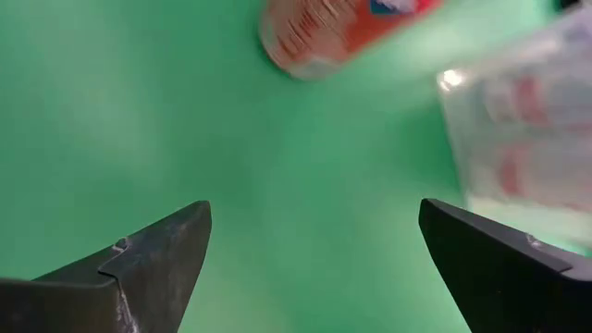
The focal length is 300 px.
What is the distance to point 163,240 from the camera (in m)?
0.07

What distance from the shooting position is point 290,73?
0.21 meters

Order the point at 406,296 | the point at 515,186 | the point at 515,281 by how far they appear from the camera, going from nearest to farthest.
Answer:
the point at 515,281 → the point at 515,186 → the point at 406,296

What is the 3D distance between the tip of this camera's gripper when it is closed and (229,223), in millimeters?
115

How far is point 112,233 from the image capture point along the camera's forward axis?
7.16 inches

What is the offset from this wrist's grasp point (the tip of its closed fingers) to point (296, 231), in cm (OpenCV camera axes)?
(-0.9, 3.1, 11.8)

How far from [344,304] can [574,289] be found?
0.21 meters

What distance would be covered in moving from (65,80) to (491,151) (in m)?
0.30

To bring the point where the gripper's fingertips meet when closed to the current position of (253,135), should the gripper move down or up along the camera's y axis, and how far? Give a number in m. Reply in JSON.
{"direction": "up", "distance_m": 0.040}

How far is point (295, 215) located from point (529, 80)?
0.617 ft

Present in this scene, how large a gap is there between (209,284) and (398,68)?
22.5cm

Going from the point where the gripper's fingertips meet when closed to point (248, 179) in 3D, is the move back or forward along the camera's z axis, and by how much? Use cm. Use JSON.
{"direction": "forward", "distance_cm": 10.2}

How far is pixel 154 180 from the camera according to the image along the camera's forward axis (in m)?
0.19

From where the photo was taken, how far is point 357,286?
248 millimetres

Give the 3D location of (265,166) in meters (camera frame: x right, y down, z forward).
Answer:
(-0.021, 0.001, 0.216)

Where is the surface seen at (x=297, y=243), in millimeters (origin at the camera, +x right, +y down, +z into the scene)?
(2, 59, 227)

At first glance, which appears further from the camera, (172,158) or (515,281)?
(172,158)

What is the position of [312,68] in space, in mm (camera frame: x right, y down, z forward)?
(11, -63, 196)

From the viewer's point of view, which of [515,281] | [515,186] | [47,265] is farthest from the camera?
[515,186]

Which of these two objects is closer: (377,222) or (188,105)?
(188,105)

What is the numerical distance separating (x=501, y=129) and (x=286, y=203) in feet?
0.58

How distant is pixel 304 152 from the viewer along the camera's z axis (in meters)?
0.23

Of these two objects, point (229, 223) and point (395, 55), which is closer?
point (229, 223)

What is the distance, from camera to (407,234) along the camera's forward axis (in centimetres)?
26.6

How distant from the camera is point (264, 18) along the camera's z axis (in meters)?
0.20

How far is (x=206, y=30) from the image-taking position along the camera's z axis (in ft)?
0.65

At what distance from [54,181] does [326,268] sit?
0.19 metres
